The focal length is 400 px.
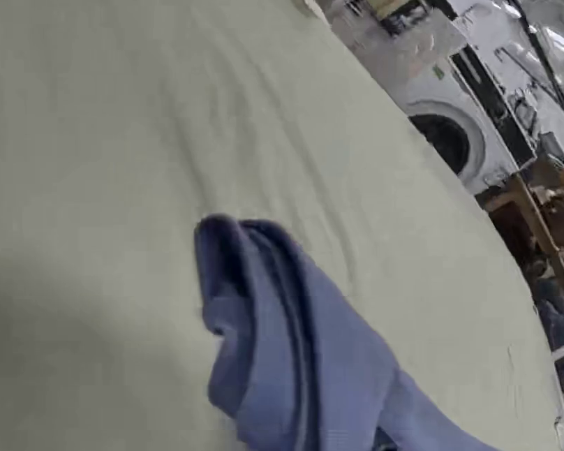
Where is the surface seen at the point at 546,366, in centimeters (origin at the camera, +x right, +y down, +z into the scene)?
(77.3, 41.1, 94.3)

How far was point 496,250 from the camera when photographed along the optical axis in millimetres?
1096

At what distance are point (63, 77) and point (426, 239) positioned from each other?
1.719ft

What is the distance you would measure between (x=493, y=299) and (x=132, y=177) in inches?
30.11

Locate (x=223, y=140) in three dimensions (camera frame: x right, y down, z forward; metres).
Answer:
(-0.046, -0.066, 0.304)

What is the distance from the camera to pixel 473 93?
49.49 inches

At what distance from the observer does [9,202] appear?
0.516ft

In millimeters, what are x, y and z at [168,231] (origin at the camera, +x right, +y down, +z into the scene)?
(-65, 3, 223)

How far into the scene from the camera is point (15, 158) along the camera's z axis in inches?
6.60

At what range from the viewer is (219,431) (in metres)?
0.18

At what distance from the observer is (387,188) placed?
1.807 ft

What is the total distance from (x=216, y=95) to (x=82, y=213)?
181 millimetres

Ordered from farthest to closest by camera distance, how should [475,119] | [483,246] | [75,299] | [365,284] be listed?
[475,119] → [483,246] → [365,284] → [75,299]

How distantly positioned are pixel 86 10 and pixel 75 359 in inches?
9.63

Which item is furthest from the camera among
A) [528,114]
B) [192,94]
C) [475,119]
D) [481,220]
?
[528,114]

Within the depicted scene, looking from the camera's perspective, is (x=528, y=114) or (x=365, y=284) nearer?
(x=365, y=284)

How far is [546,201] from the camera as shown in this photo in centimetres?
167.7

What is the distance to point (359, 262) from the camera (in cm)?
37.4

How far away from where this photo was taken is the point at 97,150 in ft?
0.69

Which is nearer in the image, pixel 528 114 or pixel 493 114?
pixel 493 114

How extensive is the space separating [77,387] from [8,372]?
3.0cm

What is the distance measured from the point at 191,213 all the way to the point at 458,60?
1.28 meters

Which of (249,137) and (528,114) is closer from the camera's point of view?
(249,137)
